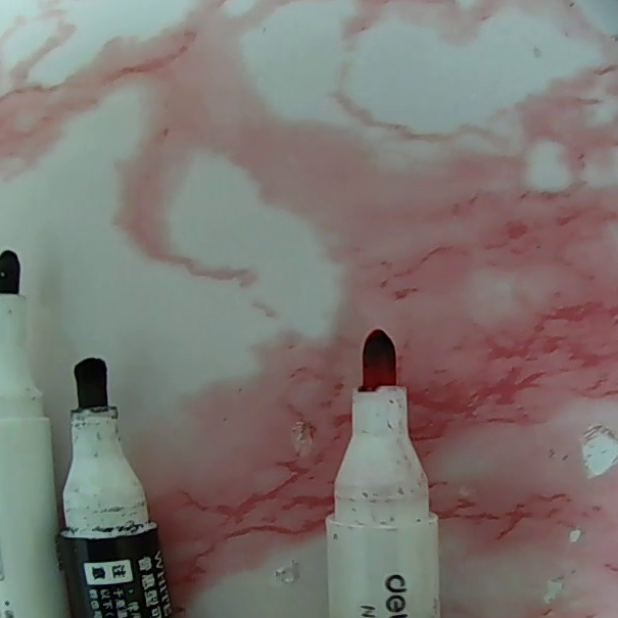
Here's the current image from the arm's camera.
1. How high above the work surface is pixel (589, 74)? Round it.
0 cm
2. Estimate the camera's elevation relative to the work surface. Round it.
10 cm
